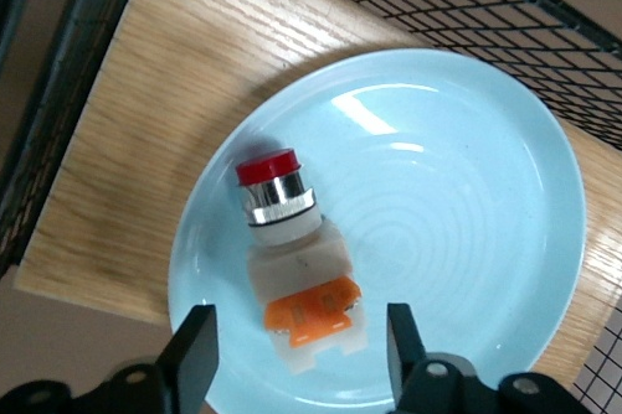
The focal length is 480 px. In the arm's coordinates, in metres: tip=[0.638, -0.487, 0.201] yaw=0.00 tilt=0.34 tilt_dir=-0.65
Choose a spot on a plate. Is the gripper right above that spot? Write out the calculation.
Plate: at (466, 203)
Spot straight below the gripper: (296, 311)
Gap right in the picture ≈ 0.087 m
Gap up in the picture ≈ 0.016 m
Picture right, in the arm's axes = (cos(yaw), sin(yaw)) = (cos(0.00), sin(0.00)) = (1.000, 0.000)
Picture up, in the arm's axes = (-sin(yaw), cos(yaw)) = (0.000, 1.000)
Move = gap right * picture right + gap up * picture up = 0.087 * (1.000, 0.000) + 0.016 * (0.000, 1.000) = (0.087, 0.016) m
Goal = tip + move = (0.638, -0.487) + (0.087, 0.016) = (0.725, -0.471) m
Length of the move = sqrt(0.087^2 + 0.016^2) = 0.088 m
Lined up (within 0.02 m)? 0.088 >= 0.02, so no
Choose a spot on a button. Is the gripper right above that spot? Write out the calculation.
Button: at (292, 259)
Spot straight below the gripper: (296, 311)
Gap right in the picture ≈ 0.000 m
Gap up in the picture ≈ 0.019 m
Picture right, in the arm's axes = (cos(yaw), sin(yaw)) = (cos(0.00), sin(0.00)) = (1.000, 0.000)
Picture up, in the arm's axes = (-sin(yaw), cos(yaw)) = (0.000, 1.000)
Move = gap right * picture right + gap up * picture up = 0.000 * (1.000, 0.000) + 0.019 * (0.000, 1.000) = (0.000, 0.019) m
Goal = tip + move = (0.638, -0.487) + (0.000, 0.019) = (0.638, -0.468) m
Length of the move = sqrt(0.000^2 + 0.019^2) = 0.019 m
Lined up (within 0.02 m)? 0.019 < 0.02, so yes
